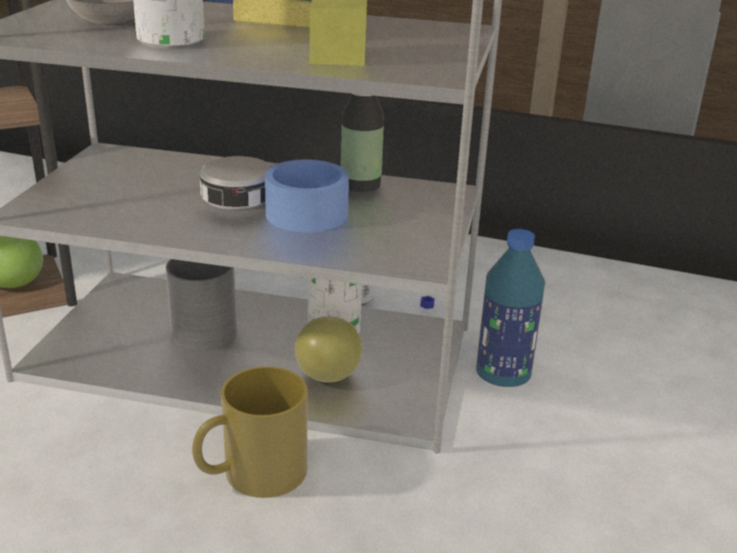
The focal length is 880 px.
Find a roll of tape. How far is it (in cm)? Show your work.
Location: (306, 202)
Endpoints: (266, 195), (348, 195)
Size in the image = 348 - 266 = 82 px
Actual size ≈ 8.9 cm
Depth = focal length × actual size / size in the image = 880 × 8.9 / 82 = 95.5 cm
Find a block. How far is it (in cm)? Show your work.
Location: (338, 31)
Endpoints: (309, 33), (365, 33)
Size in the image = 365 - 309 = 56 px
Actual size ≈ 5.2 cm
Depth = focal length × actual size / size in the image = 880 × 5.2 / 56 = 81.7 cm
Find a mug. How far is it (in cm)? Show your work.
Location: (260, 440)
Endpoints: (249, 495), (250, 368)
Size in the image = √((250 - 249)² + (495 - 368)²) = 127 px
Actual size ≈ 12.8 cm
Depth = focal length × actual size / size in the image = 880 × 12.8 / 127 = 88.7 cm
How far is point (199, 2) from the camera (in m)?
0.859
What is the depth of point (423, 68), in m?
0.827
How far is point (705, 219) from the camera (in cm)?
137.0
